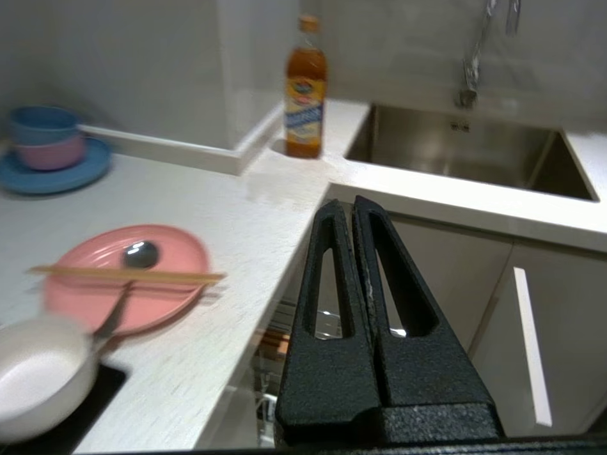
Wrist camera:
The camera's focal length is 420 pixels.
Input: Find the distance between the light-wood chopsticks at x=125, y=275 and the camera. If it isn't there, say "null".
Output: 53.9 centimetres or so.
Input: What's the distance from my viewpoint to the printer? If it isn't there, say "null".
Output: null
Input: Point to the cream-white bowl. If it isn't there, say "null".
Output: x=13, y=379
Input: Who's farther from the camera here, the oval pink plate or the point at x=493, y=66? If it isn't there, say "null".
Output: I'd go with the point at x=493, y=66.
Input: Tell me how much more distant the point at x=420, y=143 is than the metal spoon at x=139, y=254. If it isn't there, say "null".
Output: Just about 60.4 centimetres.
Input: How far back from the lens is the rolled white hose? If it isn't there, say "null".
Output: null
